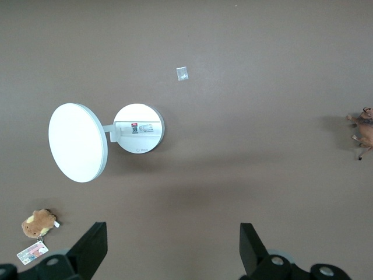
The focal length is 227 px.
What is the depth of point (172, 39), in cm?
53.0
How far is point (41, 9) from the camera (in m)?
0.540
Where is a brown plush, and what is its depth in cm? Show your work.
Pixel: (38, 224)
Edge pixels: (31, 216), (47, 232)
Span in pixels = sqrt((47 - 31)**2 + (232 - 216)**2) = 23 px
Actual span ~ 6.1 cm
Depth = focal length * actual span / span in pixels = 227 * 6.1 / 23 = 60.2 cm
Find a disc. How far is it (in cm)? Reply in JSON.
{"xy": [77, 143], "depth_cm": 32.8}
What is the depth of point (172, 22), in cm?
52.4
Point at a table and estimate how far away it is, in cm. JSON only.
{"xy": [174, 250], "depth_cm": 60.3}
